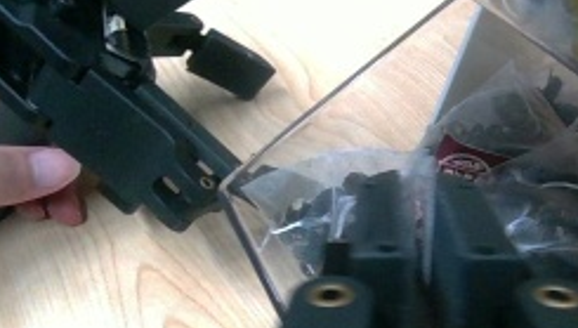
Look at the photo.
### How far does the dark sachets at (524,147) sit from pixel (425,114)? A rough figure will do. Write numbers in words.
one hundred fifty-nine millimetres

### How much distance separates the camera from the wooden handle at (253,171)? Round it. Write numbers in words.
not found

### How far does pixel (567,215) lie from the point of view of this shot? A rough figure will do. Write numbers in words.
one hundred twelve millimetres

